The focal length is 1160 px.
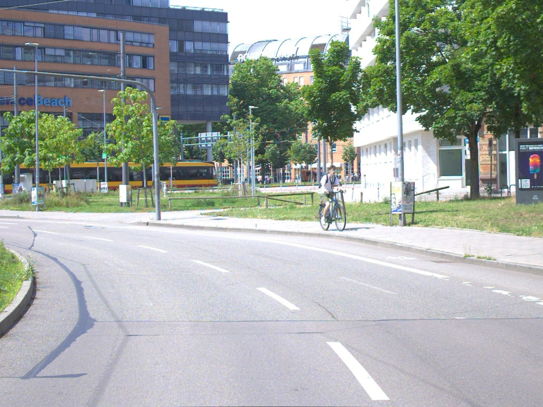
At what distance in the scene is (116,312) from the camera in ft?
46.8

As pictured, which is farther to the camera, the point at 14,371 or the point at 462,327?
the point at 462,327

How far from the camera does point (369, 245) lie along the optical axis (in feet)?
94.4

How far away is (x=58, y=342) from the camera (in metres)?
11.5

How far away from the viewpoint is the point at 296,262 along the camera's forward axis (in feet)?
76.5

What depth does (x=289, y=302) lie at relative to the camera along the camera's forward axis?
51.3 ft

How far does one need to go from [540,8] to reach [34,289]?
18363mm

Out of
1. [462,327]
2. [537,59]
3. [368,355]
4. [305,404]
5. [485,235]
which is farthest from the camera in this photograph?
[537,59]

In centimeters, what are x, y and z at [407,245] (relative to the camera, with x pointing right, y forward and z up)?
(311, 2668, -96)

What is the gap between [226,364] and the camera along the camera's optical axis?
10046mm

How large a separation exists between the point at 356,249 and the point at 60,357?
17173 millimetres

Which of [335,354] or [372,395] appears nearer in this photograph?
[372,395]

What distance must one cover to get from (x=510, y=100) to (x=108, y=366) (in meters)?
33.7

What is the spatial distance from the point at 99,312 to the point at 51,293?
2.52 meters

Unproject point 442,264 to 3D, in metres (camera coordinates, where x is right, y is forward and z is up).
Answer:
(3.39, 23.11, -1.20)

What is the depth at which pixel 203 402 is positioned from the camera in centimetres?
843

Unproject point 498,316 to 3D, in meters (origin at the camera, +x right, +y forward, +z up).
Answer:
(2.72, 13.96, -1.35)

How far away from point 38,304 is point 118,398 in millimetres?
6661

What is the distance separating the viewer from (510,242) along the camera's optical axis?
2590cm

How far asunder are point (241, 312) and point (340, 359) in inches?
158

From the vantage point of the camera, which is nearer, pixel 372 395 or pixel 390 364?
pixel 372 395

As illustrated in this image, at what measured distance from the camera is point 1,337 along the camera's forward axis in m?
11.2

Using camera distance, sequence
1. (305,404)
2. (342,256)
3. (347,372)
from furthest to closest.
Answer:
1. (342,256)
2. (347,372)
3. (305,404)
